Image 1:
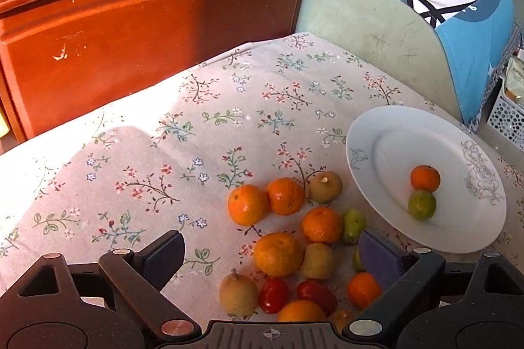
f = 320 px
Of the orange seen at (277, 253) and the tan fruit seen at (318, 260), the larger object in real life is the orange.
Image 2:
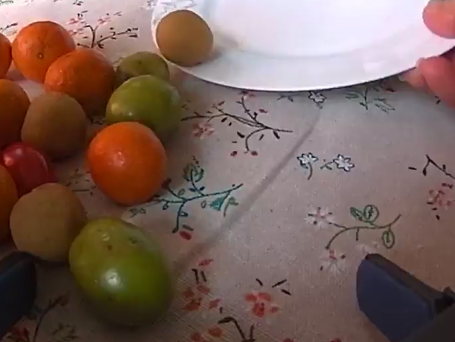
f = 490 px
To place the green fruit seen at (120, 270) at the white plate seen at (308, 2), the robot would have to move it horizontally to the right in the image.
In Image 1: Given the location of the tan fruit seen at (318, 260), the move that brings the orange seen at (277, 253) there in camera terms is 0.029 m to the right, 0.009 m down and 0.007 m forward.
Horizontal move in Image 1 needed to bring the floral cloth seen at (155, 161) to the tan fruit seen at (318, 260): right.
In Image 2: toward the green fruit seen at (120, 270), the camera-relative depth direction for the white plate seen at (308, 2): closer
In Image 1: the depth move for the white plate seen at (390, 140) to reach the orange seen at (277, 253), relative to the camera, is closer
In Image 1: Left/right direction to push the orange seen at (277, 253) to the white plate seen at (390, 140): right.
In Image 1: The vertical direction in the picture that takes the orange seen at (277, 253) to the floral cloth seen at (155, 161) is up.
